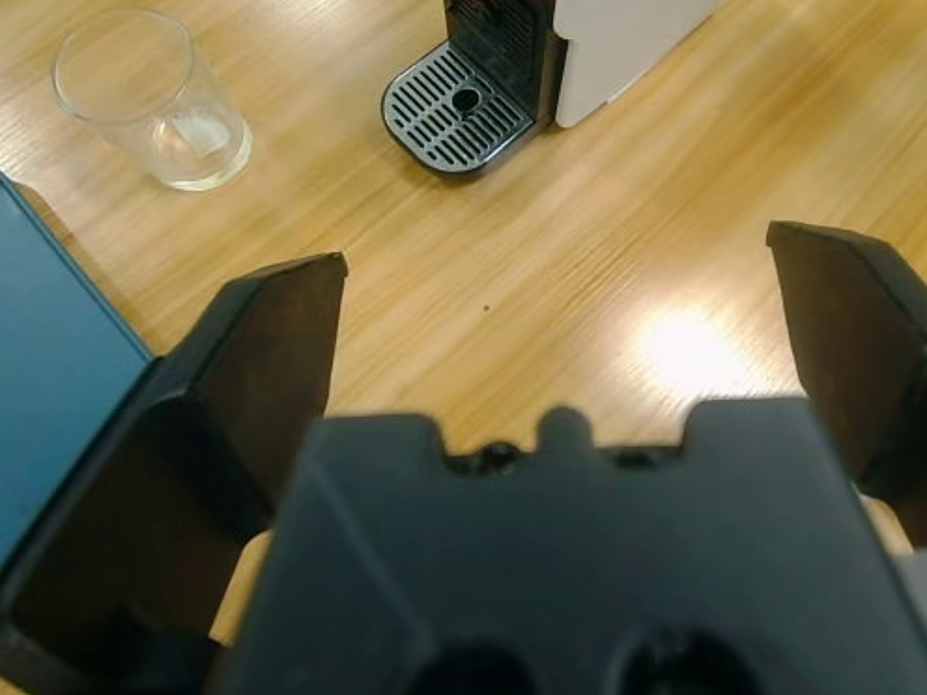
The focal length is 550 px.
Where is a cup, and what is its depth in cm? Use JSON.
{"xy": [133, 77], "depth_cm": 33.2}
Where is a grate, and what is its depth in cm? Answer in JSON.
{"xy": [445, 111], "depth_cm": 36.2}
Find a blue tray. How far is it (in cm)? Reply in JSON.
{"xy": [38, 357], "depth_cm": 32.0}
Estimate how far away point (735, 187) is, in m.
0.399
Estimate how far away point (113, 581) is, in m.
0.062
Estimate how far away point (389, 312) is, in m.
0.350
